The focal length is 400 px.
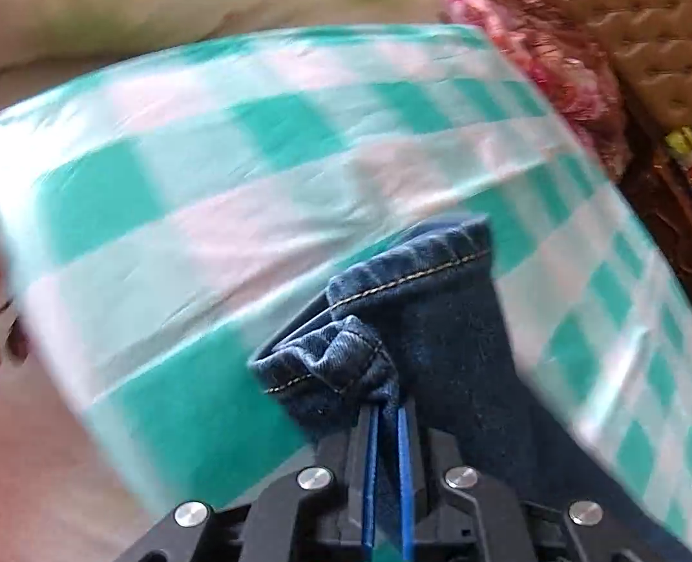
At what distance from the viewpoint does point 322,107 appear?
0.243 metres

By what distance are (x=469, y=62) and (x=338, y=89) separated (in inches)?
8.78

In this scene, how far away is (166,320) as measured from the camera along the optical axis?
15.3 cm

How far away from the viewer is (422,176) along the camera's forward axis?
257mm

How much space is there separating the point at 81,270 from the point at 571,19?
1359 millimetres

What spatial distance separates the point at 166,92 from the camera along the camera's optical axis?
0.657 ft

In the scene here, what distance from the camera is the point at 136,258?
15.6 centimetres

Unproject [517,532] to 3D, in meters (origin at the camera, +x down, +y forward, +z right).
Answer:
(0.044, 0.056, 0.029)

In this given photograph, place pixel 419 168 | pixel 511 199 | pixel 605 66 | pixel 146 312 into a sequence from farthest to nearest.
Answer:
pixel 605 66
pixel 511 199
pixel 419 168
pixel 146 312

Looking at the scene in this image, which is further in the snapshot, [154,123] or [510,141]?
[510,141]

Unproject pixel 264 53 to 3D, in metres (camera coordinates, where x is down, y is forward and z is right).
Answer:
(-0.162, 0.249, -0.062)

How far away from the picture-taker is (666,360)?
0.333 meters

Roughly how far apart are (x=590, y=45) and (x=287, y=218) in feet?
3.963

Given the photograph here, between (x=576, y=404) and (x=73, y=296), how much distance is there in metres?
0.307

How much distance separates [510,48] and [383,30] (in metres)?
0.374

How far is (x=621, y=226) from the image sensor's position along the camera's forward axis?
0.416 metres

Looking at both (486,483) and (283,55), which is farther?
(283,55)

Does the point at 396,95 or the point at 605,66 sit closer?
the point at 396,95

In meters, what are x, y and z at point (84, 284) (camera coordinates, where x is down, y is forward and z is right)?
(0.000, 0.141, -0.109)

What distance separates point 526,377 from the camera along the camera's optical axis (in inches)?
9.09

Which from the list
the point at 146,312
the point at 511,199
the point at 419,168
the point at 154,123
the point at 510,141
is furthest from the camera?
the point at 510,141

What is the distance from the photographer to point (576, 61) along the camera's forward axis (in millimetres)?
740

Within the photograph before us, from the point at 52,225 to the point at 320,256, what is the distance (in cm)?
13.2
